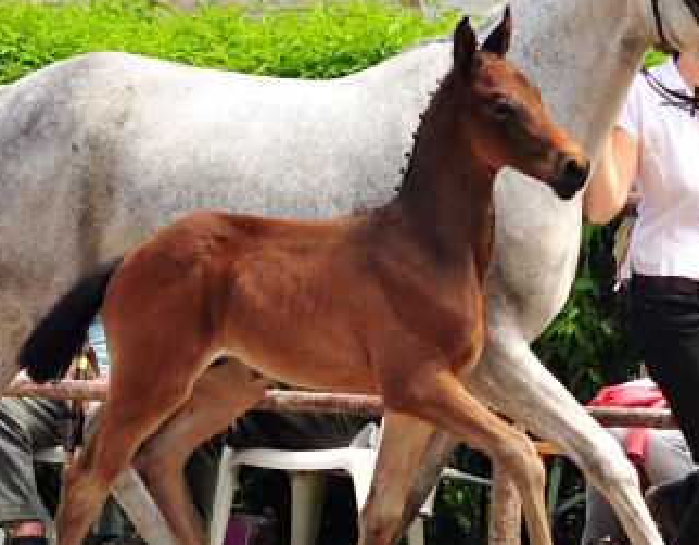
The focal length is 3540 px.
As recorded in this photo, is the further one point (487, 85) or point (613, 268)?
point (613, 268)

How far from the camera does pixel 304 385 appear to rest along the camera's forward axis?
345 inches

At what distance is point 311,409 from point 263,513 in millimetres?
2733

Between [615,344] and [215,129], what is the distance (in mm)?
2928

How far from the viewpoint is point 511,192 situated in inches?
363

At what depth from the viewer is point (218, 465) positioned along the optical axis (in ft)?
42.2

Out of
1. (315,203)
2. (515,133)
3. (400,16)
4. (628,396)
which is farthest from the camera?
(400,16)

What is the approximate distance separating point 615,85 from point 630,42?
0.42 feet

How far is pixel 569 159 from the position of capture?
7883 millimetres

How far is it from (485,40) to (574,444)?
40.9 inches

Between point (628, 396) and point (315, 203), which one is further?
point (628, 396)

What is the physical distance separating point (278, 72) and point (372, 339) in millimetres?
5126

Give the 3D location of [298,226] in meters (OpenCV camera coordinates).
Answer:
(-0.13, -0.11, 8.73)

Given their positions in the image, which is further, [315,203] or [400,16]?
[400,16]

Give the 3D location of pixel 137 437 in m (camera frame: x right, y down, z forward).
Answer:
(-0.53, 0.41, 8.81)

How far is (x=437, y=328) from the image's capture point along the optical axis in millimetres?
8296

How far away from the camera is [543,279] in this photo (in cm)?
913

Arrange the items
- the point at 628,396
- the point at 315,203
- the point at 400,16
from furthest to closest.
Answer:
the point at 400,16 → the point at 628,396 → the point at 315,203

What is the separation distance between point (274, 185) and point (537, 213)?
0.82 metres

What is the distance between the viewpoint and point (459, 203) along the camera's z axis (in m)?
8.45

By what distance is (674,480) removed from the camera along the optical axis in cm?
1100

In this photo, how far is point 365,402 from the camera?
10.7 metres

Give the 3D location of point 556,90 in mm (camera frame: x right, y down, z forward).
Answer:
(548, -482, 9365)
